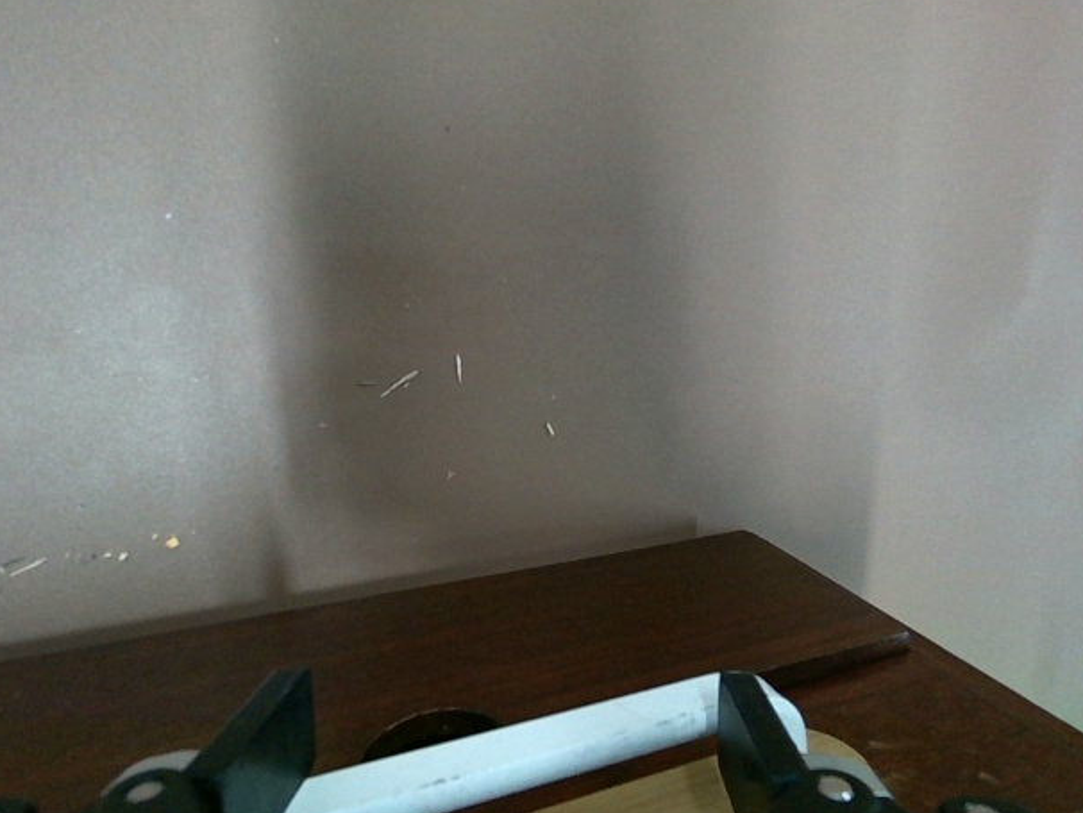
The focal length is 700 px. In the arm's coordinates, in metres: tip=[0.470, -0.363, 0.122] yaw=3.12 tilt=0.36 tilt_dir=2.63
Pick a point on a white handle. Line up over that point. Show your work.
White handle: at (515, 771)
Where the gripper would land: (432, 509)
Offset right in the picture ≈ -0.003 m
Offset up in the picture ≈ -0.016 m
Picture right, in the arm's axes = (cos(yaw), sin(yaw)) = (cos(3.12), sin(3.12)) = (-1.000, 0.022)
Picture up, in the arm's axes = (-sin(yaw), cos(yaw)) = (-0.022, -1.000)
Move = offset right * picture right + offset up * picture up = -0.003 * (-1.000, 0.022) + (-0.016) * (-0.022, -1.000) = (0.003, 0.016) m
Target = tip + move = (0.470, -0.363) + (0.003, 0.016) = (0.473, -0.347) m
Length of the move = sqrt(0.003^2 + 0.016^2) = 0.016 m
Lined up already (within 0.02 m)? 0.016 < 0.02, so yes
